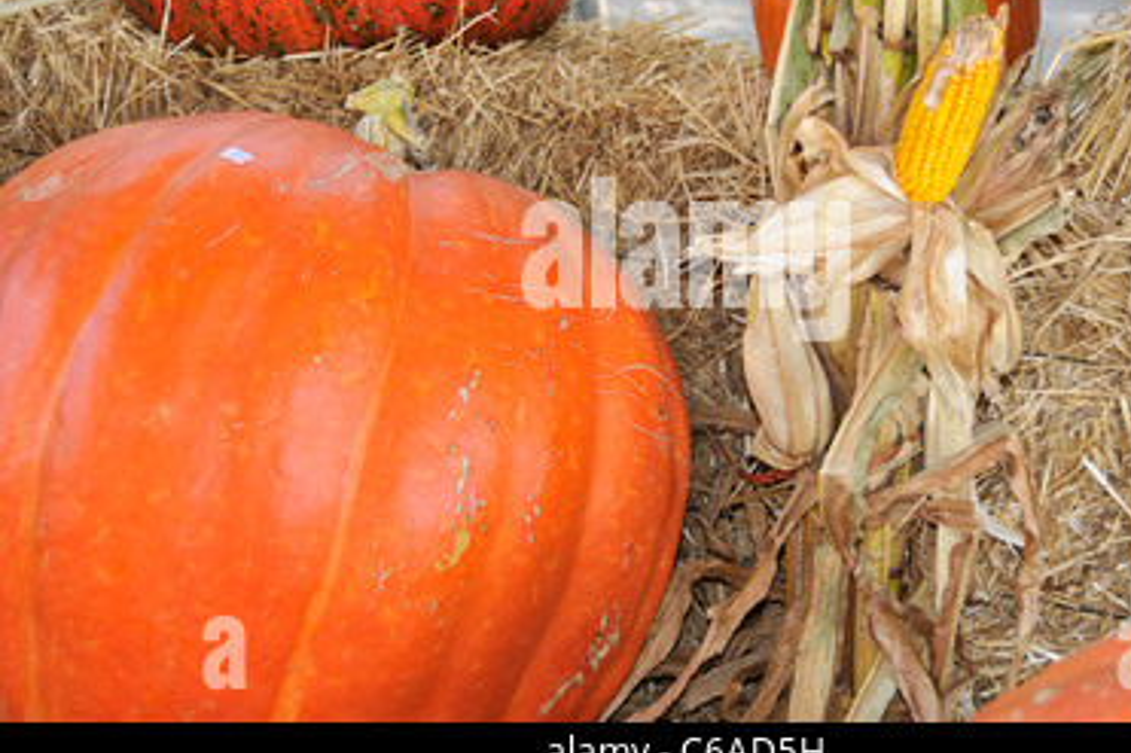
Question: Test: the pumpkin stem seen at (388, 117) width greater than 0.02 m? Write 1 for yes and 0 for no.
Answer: 1

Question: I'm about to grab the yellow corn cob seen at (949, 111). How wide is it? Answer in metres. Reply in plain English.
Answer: Edge to edge, the yellow corn cob seen at (949, 111) spans 0.05 m.

